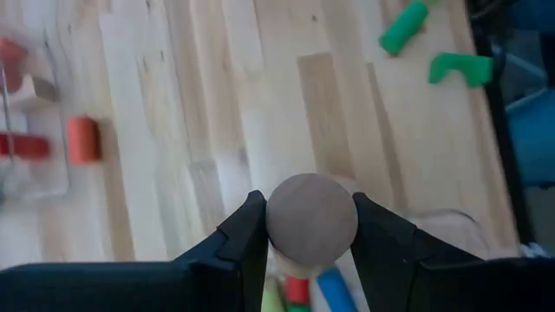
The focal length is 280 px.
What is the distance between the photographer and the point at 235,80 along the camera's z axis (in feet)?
1.242

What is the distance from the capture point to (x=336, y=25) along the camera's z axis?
37.4cm

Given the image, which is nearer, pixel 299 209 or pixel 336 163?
pixel 299 209

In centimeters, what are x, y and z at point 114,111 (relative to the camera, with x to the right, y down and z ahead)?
(-22.9, -6.6, 38.5)

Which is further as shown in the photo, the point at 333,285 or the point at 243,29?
the point at 243,29

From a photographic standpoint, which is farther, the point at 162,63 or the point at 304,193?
the point at 162,63

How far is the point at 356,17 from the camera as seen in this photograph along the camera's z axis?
14.69 inches

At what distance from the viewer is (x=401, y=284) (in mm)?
65

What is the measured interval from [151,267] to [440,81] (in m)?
0.415

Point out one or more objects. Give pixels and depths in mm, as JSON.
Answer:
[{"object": "tan cylinder block", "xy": [313, 216], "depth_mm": 90}]

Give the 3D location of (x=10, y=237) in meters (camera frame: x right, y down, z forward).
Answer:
(-0.373, 0.108, 0.385)

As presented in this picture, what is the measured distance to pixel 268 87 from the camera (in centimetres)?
37.6

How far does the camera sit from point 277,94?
375 millimetres

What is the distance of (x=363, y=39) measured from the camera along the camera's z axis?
14.63 inches

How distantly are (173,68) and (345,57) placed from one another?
0.769ft

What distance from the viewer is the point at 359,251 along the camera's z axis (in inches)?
3.52

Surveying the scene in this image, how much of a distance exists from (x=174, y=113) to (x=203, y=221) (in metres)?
0.150

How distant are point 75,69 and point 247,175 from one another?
286 mm
